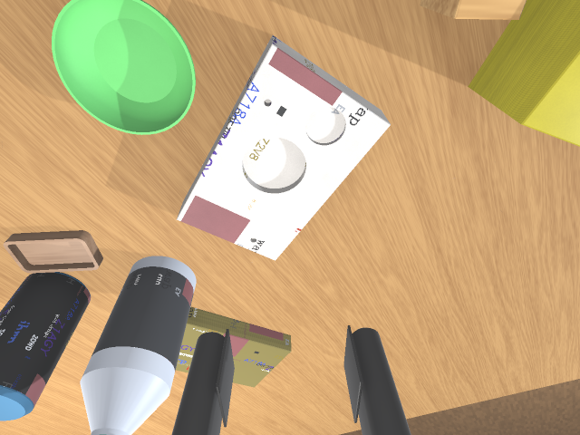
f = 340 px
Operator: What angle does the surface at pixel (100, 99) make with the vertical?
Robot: About 43°.
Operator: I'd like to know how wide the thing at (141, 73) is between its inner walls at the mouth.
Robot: About 8.2 cm.
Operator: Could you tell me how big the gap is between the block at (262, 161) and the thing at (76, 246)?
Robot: About 10.3 cm.
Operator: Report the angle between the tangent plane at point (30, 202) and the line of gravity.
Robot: About 90°.
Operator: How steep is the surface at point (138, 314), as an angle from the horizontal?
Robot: About 90°.
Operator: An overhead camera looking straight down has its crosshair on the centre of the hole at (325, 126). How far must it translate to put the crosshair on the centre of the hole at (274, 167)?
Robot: About 4.8 cm.
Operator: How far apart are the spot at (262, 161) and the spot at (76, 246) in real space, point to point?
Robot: About 21.2 cm.
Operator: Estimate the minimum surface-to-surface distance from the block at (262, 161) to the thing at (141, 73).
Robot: About 2.7 cm.
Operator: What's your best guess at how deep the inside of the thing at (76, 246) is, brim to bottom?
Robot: About 0.8 cm.
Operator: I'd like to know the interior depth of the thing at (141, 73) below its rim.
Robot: About 1.9 cm.
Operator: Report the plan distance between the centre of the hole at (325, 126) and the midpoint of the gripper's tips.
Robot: About 3.9 cm.
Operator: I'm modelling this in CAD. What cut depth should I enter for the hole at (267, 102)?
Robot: About 0.6 cm.
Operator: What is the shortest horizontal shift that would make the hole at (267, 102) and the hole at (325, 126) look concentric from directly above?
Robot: About 4.3 cm.
